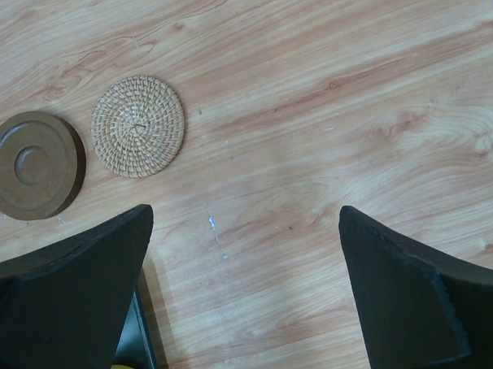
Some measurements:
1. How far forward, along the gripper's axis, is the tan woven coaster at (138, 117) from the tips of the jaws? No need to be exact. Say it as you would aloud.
Six inches
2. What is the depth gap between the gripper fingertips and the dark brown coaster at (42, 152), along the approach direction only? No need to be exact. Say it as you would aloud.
Five inches
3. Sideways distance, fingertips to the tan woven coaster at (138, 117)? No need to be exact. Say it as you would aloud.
Four inches left
